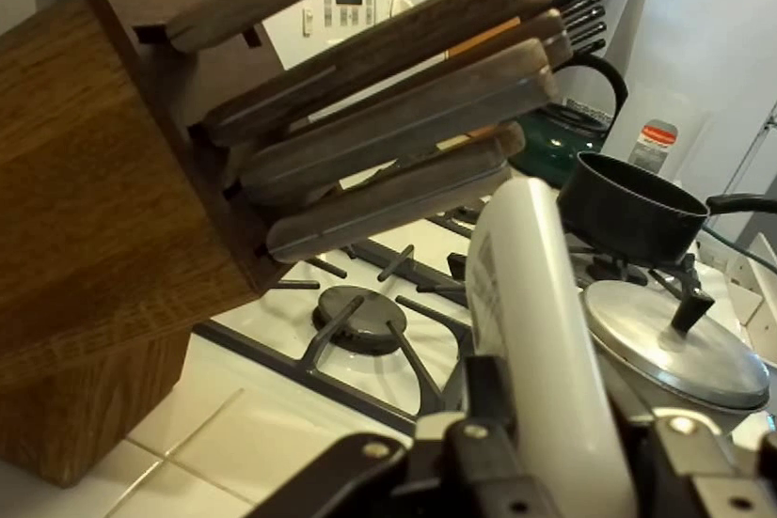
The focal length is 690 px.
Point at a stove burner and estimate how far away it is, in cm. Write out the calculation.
Pixel: (358, 319)
Opposite edges: (317, 304), (396, 333)
Span in the image = sqrt((396 - 317)**2 + (333 - 304)**2) = 84 px
True span ~ 7.2 cm
Depth = focal length * true span / span in the image = 690 * 7.2 / 84 = 59.1 cm
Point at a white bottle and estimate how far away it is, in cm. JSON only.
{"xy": [538, 321], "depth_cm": 15.8}
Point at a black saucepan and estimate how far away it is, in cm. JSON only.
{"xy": [638, 207], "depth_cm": 83.1}
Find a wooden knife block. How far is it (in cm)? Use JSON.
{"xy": [25, 227], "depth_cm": 26.9}
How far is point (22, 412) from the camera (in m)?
0.323
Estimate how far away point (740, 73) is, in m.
1.620
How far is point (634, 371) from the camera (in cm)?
49.1
